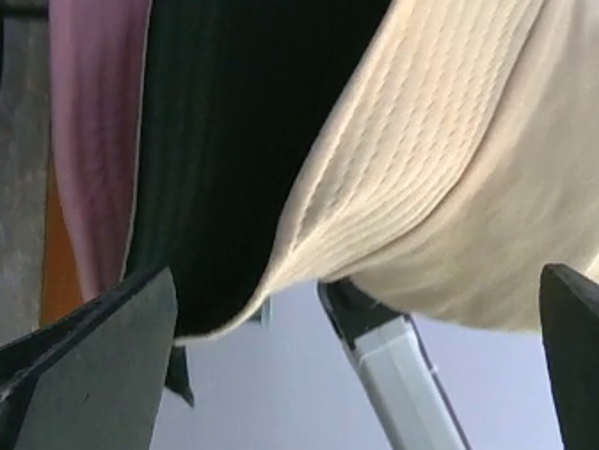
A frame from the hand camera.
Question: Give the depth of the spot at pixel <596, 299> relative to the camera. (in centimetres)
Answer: 11cm

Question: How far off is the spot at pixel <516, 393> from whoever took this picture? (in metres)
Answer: 0.90m

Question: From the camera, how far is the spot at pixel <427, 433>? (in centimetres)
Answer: 59cm

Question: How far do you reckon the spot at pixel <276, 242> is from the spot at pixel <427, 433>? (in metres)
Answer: 0.47m

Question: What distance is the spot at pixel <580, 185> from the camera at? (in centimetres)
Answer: 21cm

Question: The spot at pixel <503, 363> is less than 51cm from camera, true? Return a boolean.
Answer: false

